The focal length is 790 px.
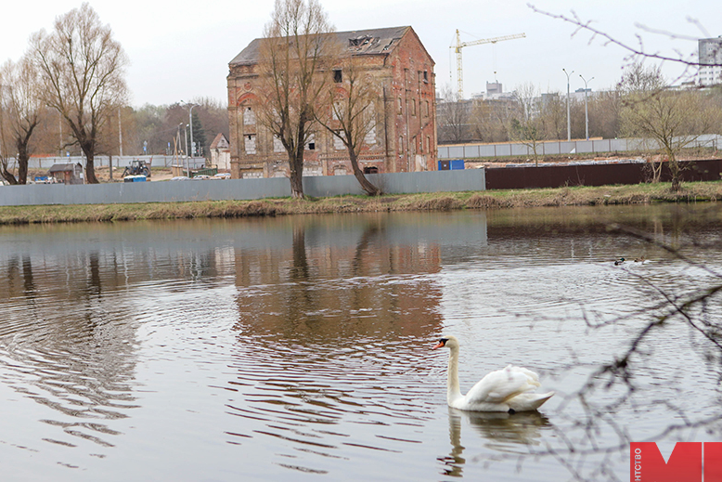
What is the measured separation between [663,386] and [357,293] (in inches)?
362

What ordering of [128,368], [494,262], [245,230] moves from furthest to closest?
1. [245,230]
2. [494,262]
3. [128,368]

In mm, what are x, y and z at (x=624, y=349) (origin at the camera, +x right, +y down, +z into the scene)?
(3523, 1454, 10605)

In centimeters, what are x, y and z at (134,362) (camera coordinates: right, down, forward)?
(-336, 180, 1167)

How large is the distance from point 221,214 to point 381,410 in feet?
151

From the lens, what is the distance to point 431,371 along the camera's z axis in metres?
10.3

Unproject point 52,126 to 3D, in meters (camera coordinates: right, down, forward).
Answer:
(-29.38, -10.87, 75.21)

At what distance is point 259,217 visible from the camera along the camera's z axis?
51.6m

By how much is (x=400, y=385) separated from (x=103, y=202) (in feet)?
185

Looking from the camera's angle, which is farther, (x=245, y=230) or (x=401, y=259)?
(x=245, y=230)

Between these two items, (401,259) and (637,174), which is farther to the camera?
(637,174)

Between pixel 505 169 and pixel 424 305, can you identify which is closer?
pixel 424 305

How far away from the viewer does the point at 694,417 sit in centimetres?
783

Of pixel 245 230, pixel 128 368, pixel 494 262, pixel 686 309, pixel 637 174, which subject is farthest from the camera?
pixel 637 174

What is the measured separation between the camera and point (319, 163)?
63867 millimetres

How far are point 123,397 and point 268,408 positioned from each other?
2.07 m

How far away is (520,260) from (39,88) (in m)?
50.8

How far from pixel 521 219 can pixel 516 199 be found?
1107cm

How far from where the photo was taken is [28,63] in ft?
201

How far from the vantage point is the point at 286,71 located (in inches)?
2111

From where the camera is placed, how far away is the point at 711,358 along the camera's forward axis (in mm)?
4660

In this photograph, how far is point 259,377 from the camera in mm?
10395

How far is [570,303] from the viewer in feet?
48.6
